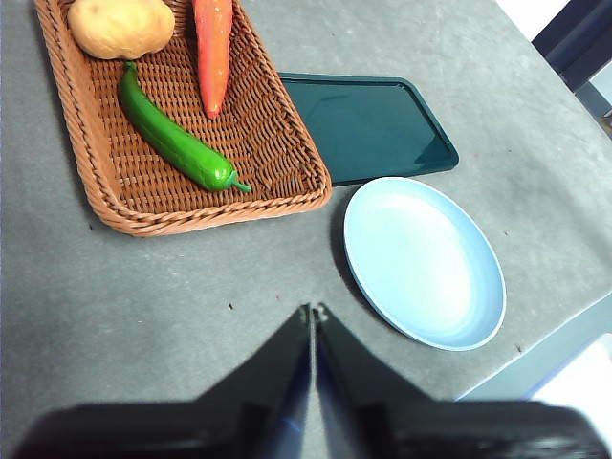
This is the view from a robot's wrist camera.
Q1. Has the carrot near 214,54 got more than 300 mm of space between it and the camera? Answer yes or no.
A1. yes

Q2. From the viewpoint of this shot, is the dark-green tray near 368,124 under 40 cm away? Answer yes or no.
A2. no

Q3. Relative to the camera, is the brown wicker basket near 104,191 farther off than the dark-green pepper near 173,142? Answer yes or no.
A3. no

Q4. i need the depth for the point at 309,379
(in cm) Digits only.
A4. 12.5

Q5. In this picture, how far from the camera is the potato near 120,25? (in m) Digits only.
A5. 0.384

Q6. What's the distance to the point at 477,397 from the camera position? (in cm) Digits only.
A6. 41.8

